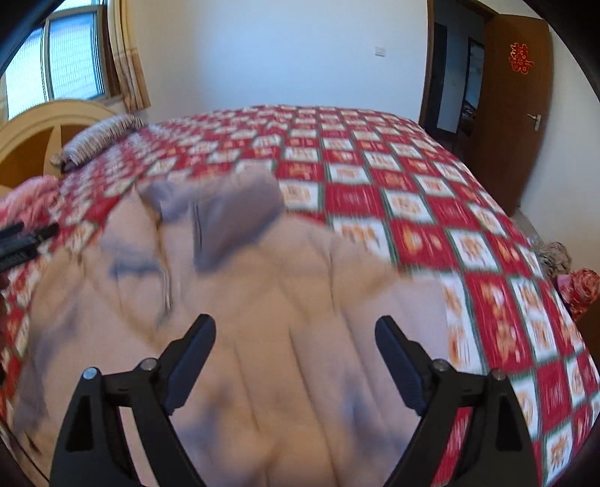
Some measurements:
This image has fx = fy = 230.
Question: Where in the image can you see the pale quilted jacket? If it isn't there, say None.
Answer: 262,318

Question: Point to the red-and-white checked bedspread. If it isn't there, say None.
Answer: 431,209

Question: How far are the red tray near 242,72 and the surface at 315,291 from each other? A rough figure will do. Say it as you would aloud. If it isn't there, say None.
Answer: None

